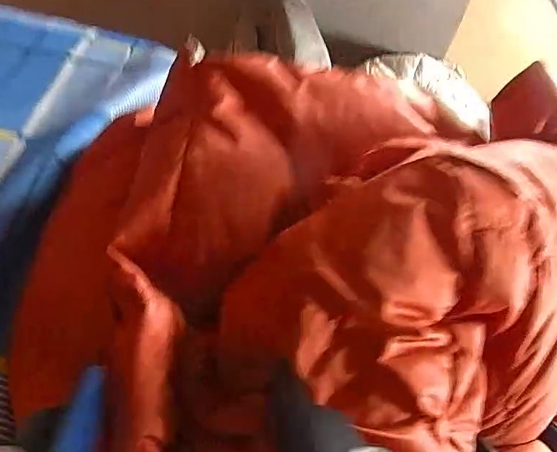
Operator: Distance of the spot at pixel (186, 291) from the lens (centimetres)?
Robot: Close to 16 cm.
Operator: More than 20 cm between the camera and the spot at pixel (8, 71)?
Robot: yes
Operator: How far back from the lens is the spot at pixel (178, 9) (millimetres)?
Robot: Looks like 1145 mm.
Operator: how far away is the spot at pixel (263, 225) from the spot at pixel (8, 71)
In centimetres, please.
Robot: That's roughly 24 cm.
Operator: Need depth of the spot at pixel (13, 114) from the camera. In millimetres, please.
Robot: 245 mm, roughly.
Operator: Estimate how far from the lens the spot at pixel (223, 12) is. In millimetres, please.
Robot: 1157 mm or so.
